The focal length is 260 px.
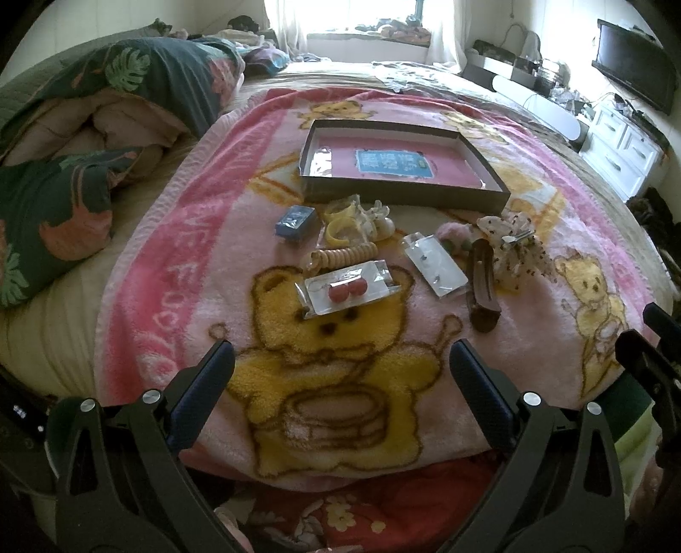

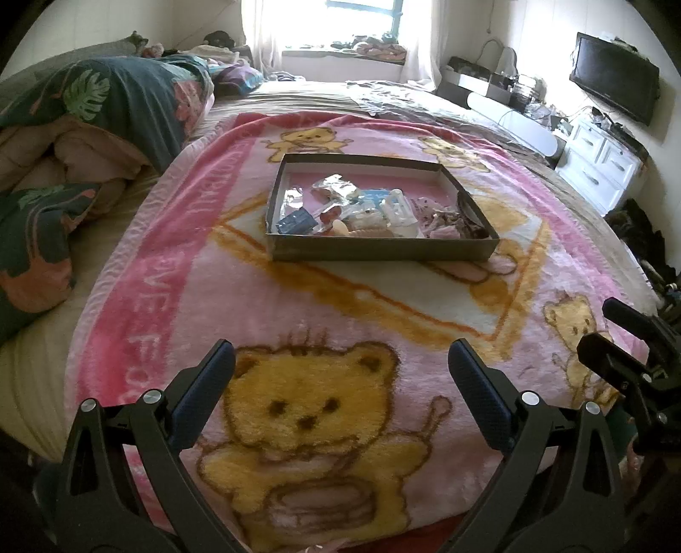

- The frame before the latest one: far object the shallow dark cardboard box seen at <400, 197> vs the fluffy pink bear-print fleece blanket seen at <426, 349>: shallow dark cardboard box
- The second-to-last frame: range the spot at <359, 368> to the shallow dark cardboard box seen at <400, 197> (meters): 0.221
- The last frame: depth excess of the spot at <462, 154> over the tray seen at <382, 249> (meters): 0.324
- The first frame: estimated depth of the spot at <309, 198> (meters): 0.328
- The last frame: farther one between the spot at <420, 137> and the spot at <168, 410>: spot at <420, 137>
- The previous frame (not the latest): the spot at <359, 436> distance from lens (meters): 0.177
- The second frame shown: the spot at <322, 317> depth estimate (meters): 0.248
